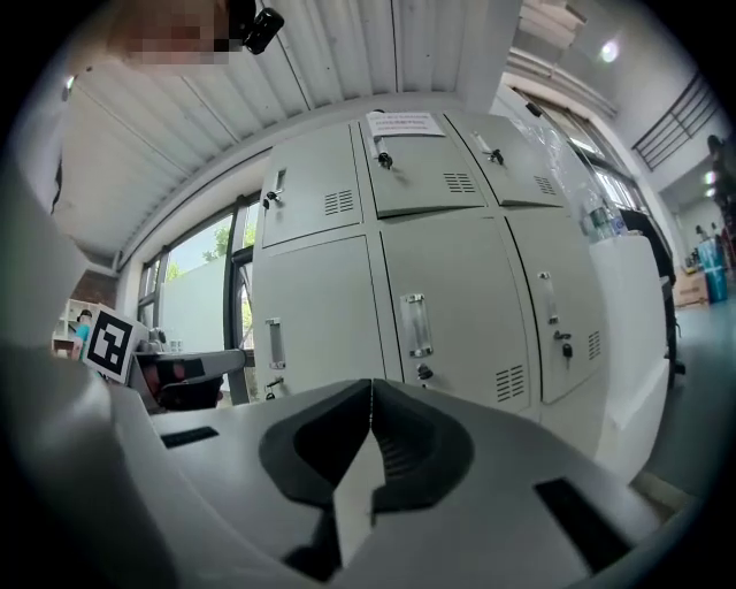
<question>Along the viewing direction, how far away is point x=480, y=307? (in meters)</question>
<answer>It's roughly 0.293 m from the lens.</answer>
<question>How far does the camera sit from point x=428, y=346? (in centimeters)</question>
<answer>Roughly 29.0 cm from the viewpoint.</answer>
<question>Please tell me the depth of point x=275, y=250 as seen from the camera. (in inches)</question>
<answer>It's about 15.0 in away.</answer>
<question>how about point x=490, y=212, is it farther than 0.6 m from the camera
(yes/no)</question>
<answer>No.</answer>
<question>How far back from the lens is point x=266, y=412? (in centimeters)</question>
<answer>Depth: 5.1 cm.</answer>
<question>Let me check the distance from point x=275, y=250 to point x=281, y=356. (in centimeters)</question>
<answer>It comes to 24.4 cm.</answer>
